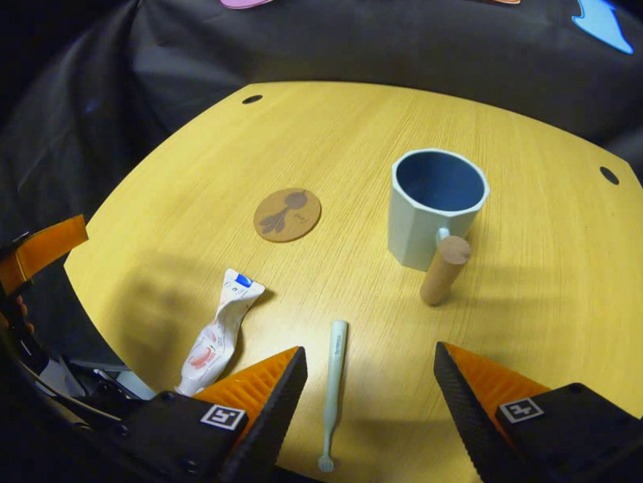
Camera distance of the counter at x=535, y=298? 0.187 m
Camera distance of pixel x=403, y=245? 0.209 m
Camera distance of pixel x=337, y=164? 0.343 m
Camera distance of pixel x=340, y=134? 0.386 m
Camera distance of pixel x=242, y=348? 0.220 m
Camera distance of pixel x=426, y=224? 0.167 m
